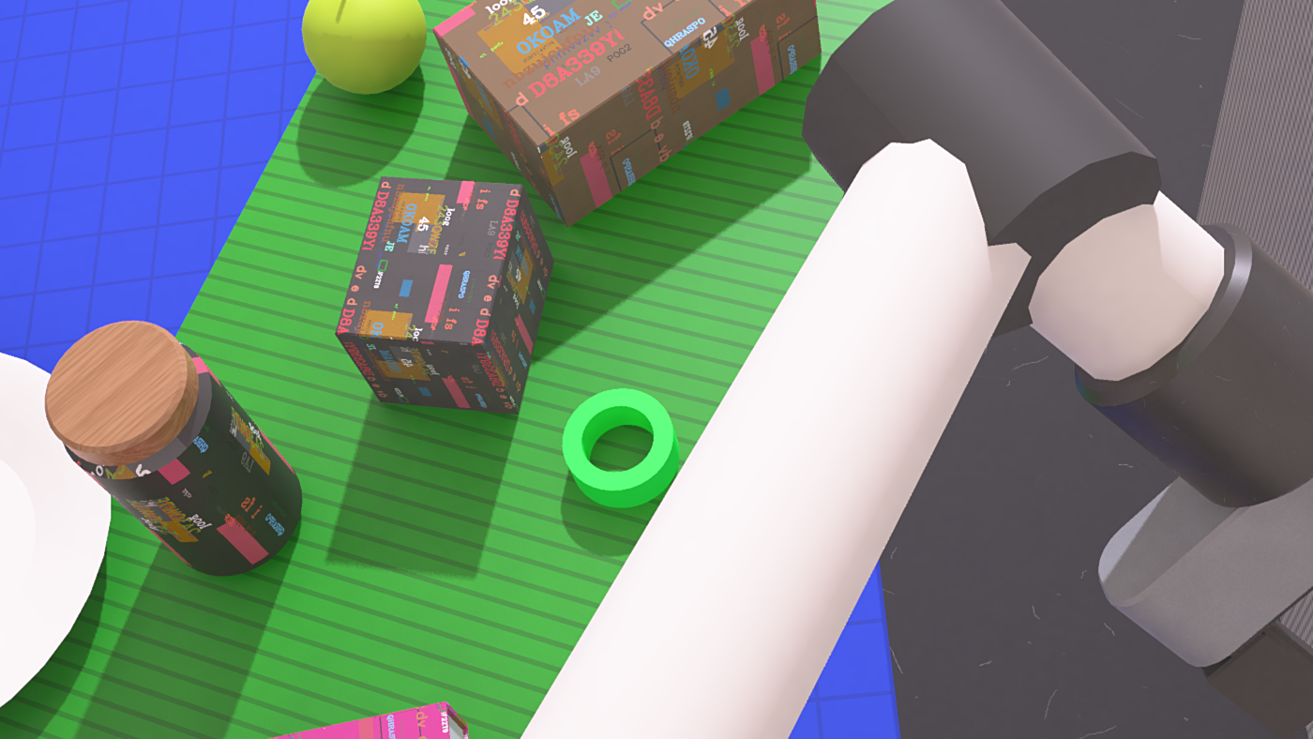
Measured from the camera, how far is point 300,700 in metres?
0.718

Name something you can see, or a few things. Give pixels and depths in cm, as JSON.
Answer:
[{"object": "box", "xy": [447, 294], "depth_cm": 72.3}]

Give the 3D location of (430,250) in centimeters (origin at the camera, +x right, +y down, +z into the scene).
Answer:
(-9.8, -5.2, 73.5)

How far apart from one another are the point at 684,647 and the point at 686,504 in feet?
0.126

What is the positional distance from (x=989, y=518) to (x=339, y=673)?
3.308 feet

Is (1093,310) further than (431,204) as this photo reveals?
No

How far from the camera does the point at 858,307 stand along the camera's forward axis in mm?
405

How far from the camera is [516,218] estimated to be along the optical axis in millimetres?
739

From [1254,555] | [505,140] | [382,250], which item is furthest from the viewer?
[505,140]

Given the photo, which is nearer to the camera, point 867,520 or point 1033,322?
point 867,520

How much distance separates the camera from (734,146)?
81.7 cm

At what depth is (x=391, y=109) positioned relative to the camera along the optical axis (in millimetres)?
862

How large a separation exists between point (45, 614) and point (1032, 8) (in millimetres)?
1439

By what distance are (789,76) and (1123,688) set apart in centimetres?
89.1

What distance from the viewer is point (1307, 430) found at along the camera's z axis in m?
0.464

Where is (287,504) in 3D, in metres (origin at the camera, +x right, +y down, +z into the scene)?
(-0.162, 0.059, 0.739)

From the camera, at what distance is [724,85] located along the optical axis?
80.4cm

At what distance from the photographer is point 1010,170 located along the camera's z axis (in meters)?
0.422
